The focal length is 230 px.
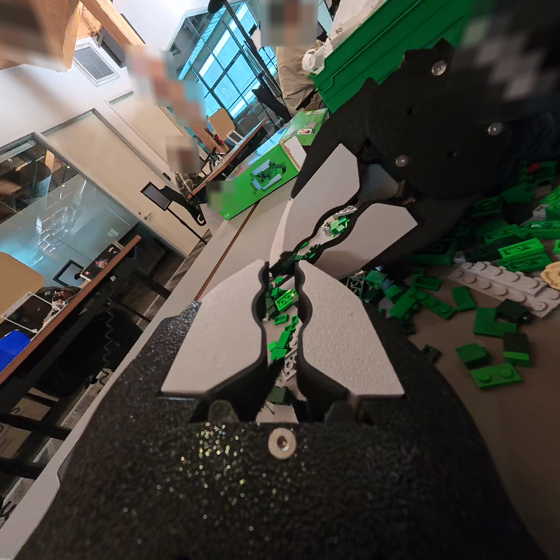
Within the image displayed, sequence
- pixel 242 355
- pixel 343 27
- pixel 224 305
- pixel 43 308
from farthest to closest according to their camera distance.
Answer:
pixel 43 308 → pixel 343 27 → pixel 224 305 → pixel 242 355

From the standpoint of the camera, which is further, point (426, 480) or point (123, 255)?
point (123, 255)

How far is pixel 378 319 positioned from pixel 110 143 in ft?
16.219

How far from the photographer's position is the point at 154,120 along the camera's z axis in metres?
4.260

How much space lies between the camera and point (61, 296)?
5.234 feet

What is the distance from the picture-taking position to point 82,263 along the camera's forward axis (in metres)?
3.115

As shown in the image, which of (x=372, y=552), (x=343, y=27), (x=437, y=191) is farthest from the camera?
(x=343, y=27)

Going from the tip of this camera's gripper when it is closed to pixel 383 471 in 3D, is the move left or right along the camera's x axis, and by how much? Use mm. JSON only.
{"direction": "right", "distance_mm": 20}

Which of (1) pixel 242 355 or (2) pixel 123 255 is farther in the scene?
(2) pixel 123 255

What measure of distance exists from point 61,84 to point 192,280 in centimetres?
482.3

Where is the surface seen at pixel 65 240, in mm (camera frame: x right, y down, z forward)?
(-2787, -514, 3057)

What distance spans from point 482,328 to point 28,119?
15.699ft

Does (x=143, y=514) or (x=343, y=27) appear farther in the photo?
(x=343, y=27)

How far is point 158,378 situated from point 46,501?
431 mm

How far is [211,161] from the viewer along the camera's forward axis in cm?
286.5

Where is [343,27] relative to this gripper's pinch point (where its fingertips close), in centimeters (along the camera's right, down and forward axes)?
(10.4, -40.4, 24.0)

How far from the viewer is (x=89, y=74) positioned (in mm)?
3542

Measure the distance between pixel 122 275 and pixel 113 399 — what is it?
1.693 metres

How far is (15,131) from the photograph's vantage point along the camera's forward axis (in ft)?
9.329

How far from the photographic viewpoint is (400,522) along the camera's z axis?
40 mm

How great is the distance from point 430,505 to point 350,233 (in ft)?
0.399

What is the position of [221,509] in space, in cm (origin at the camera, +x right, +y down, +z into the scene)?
(-1.0, 4.0, 4.1)

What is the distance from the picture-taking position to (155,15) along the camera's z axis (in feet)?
11.471

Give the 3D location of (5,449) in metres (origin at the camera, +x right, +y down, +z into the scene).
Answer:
(-2.891, 1.781, 2.476)

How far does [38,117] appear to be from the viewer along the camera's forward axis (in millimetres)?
3030

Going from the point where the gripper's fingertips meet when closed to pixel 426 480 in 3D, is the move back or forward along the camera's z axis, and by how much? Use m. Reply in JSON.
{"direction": "back", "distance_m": 0.099}

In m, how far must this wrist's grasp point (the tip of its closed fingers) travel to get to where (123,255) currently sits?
1.634
